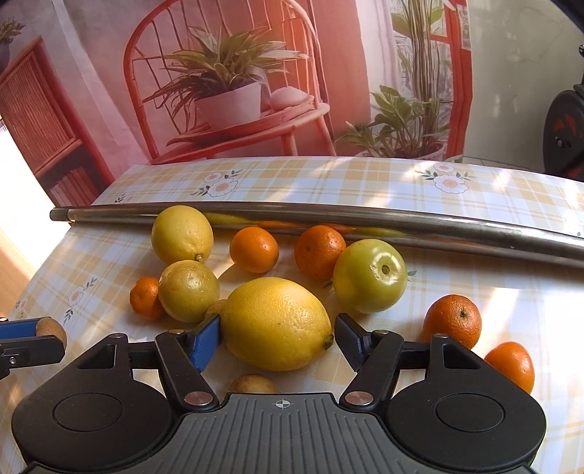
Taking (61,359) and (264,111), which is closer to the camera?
(61,359)

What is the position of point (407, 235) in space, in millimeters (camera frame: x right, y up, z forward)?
(95, 14, 187)

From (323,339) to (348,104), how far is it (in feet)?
2.04

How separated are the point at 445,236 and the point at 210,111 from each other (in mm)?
517

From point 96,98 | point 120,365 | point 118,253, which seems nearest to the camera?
point 120,365

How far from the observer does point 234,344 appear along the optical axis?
0.12 m

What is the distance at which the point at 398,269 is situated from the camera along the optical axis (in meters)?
0.15

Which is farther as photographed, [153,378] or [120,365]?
[153,378]

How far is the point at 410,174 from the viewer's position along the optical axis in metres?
0.27

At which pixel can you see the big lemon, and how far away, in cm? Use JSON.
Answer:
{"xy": [276, 323], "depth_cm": 11.9}

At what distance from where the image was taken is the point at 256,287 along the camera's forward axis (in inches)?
5.15

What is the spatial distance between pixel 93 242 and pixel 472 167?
0.51 meters

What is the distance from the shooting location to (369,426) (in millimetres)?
48

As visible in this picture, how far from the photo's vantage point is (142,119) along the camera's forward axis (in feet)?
1.57

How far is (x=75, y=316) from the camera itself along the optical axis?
239mm

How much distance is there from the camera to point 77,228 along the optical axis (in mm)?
381

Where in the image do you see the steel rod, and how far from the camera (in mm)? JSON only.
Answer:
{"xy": [329, 219], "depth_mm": 206}

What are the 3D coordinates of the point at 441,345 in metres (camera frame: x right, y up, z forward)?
(0.054, -0.030, 0.076)

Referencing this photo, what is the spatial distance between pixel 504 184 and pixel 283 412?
324mm
